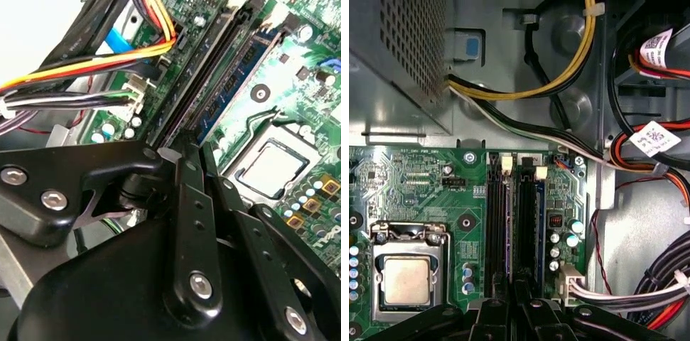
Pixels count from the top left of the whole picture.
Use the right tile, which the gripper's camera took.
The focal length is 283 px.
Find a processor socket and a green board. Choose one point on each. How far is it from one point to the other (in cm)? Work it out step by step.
Processor socket: pixel (409, 273), depth ≈ 18.4 cm
Green board: pixel (459, 214), depth ≈ 19.0 cm
Gap in the image plane ≈ 5.0 cm
Depth gap = 19.0 − 18.4 = 0.6 cm
Total distance = √(gap in the image plane² + depth gap²) = √(5.0² + 0.6²) = 5.0 cm
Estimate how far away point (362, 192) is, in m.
0.188
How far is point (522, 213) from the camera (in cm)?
17.4
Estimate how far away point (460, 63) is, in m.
0.200
